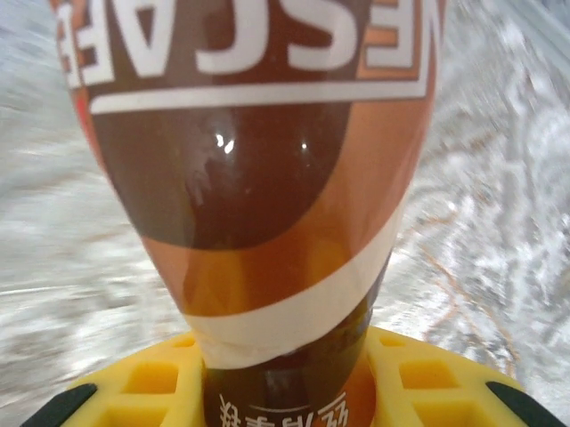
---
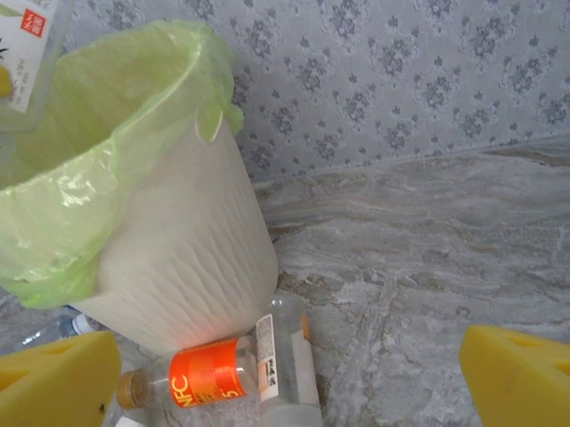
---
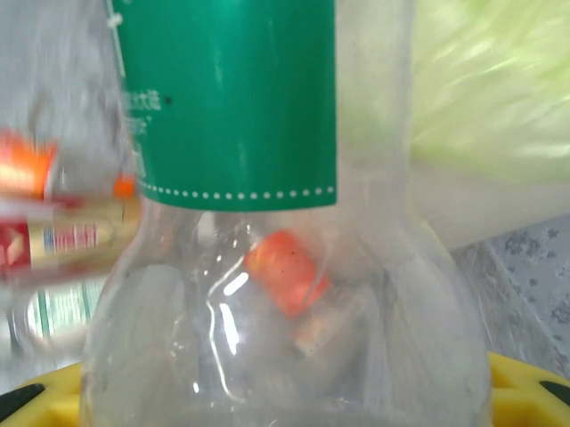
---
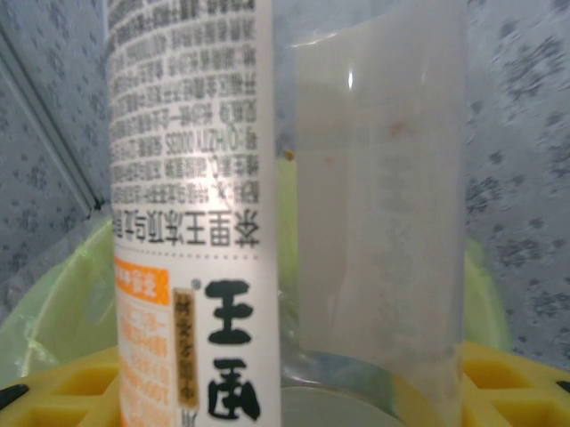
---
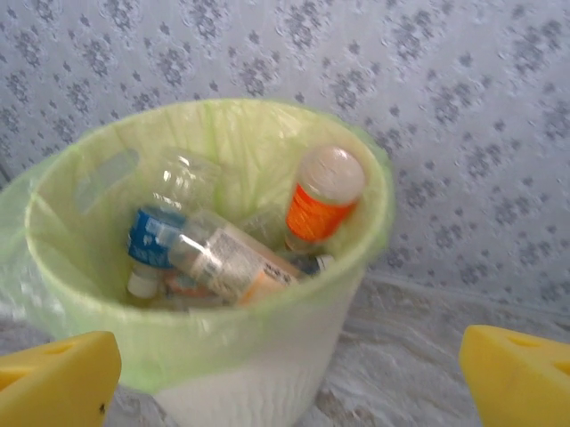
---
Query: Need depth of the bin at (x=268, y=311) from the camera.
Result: Approximately 0.181m.
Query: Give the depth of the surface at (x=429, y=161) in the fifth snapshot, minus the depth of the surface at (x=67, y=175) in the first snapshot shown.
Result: 0.181m.
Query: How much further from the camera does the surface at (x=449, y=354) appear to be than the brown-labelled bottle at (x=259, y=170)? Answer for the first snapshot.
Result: Approximately 0.025m.
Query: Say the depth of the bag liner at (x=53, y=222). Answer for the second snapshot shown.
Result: Approximately 0.209m.
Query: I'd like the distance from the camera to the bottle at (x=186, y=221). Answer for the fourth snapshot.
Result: Approximately 0.048m.
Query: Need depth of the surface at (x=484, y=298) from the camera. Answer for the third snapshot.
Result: Approximately 0.491m.
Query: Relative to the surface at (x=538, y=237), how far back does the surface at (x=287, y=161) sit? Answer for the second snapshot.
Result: Approximately 0.202m.
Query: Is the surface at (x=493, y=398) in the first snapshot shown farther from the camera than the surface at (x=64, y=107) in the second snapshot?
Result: No.
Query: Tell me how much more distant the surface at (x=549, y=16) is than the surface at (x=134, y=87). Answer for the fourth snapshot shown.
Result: Approximately 0.199m.
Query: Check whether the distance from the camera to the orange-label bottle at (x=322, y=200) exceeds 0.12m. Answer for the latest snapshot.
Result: Yes.
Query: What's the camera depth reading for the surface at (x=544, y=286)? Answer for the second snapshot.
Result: Approximately 0.376m.
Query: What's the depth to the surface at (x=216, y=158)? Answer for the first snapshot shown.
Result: Approximately 0.046m.
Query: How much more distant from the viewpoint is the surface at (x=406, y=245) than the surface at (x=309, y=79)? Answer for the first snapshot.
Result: Approximately 0.166m.
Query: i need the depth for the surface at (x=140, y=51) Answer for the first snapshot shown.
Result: Approximately 0.044m.
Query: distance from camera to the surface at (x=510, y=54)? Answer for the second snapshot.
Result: Approximately 0.457m.
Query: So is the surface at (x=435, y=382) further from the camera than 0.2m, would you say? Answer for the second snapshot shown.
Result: Yes.
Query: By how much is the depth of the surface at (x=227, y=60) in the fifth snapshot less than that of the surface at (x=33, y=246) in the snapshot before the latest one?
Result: 0.271m.
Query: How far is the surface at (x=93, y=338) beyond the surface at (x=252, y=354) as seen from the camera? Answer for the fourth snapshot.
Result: Approximately 0.192m.
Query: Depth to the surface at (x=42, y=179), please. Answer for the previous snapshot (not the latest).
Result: Approximately 0.677m.
